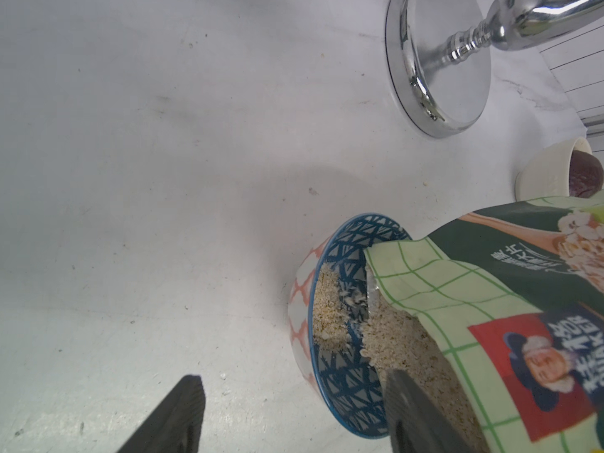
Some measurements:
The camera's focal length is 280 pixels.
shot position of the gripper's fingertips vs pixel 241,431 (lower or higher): Higher.
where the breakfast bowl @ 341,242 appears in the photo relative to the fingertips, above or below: Above.
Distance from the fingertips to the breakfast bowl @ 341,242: 99 mm.
